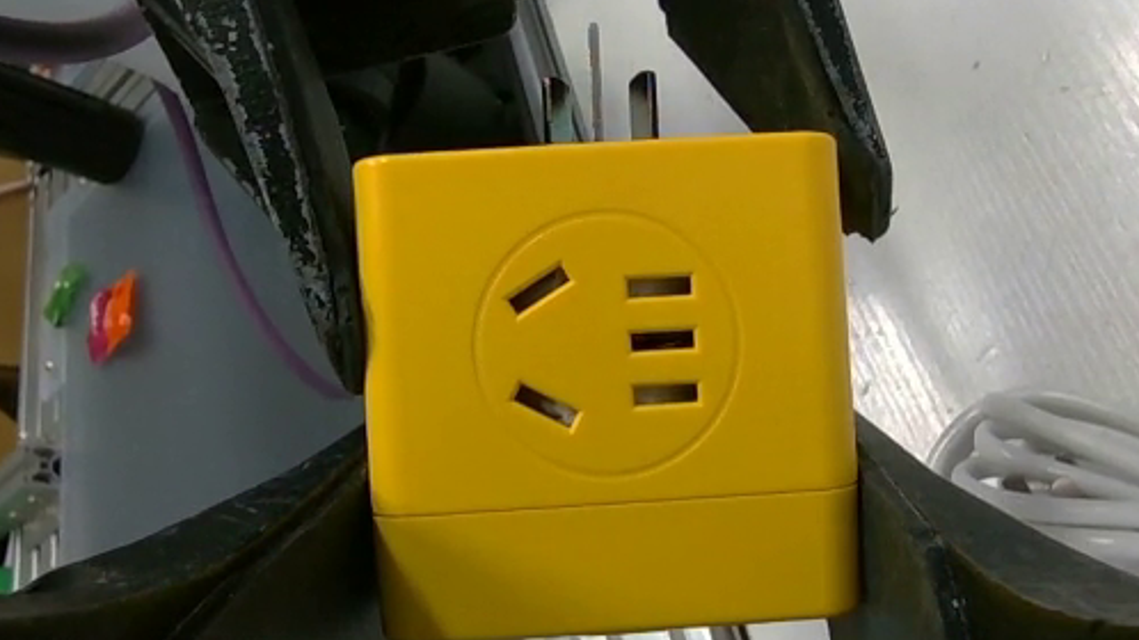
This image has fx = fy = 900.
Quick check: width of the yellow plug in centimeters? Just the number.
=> 5.7
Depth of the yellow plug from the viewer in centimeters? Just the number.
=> 10.5
